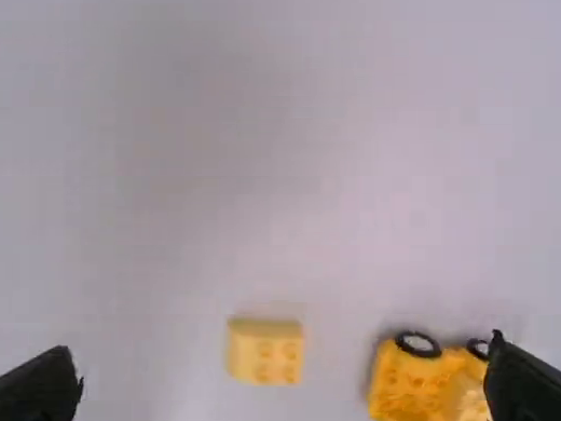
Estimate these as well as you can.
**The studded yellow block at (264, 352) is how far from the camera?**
approximately 253 millimetres

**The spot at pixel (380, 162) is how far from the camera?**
approximately 251 millimetres

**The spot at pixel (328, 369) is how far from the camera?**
approximately 279 millimetres

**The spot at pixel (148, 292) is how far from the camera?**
approximately 263 millimetres

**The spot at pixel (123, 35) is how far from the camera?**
approximately 231 millimetres

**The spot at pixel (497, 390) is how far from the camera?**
approximately 89 millimetres

